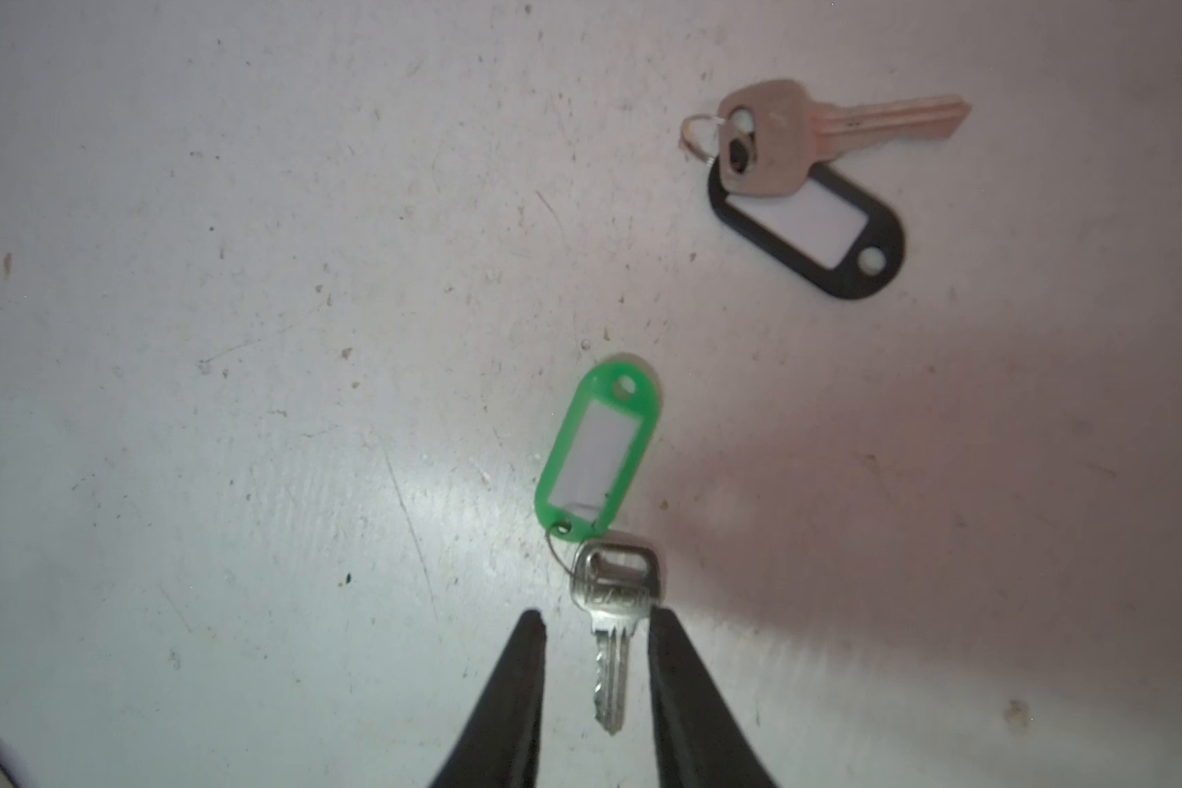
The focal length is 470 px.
Query: To swap the green tag located at 610,419 and the key located at 799,131, which way should someone at the camera slide the key located at 799,131, right or left?
Result: Left
Query: After mirroring the image left-to-right, would the green tag located at 610,419 sit to the right or left of the key located at 799,131?
Result: Right
